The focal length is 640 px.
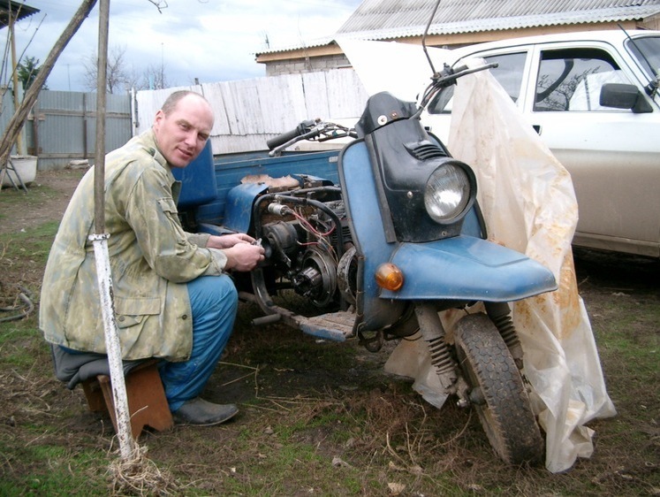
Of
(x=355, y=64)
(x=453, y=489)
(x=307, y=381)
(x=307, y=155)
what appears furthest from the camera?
(x=355, y=64)

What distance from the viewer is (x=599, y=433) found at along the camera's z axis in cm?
266

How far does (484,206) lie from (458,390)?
0.96m

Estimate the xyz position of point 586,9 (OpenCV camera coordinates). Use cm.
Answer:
(485, -453, 1207)

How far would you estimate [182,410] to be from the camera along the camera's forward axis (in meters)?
2.81

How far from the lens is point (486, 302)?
7.97ft

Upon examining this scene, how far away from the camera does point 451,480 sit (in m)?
2.34

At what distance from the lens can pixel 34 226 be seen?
754cm

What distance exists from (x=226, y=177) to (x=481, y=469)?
2196mm

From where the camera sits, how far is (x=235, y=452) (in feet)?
8.47

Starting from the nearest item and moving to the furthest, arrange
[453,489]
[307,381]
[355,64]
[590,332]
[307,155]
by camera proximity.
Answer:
[453,489]
[590,332]
[307,381]
[307,155]
[355,64]

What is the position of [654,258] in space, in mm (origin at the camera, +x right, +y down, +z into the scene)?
(2836, 89, 5574)

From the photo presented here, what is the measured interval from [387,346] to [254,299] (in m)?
0.89

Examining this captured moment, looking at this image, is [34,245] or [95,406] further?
[34,245]

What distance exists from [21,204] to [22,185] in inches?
57.4

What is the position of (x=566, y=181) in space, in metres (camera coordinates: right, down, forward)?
(1.03, -0.29, 2.78)

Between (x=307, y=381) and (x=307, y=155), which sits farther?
(x=307, y=155)

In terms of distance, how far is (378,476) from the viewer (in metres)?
2.39

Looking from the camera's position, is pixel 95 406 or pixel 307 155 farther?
pixel 307 155

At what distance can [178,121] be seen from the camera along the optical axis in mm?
2727

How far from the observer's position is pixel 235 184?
12.5ft

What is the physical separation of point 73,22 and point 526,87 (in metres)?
3.43

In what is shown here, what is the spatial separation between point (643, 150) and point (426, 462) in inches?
113
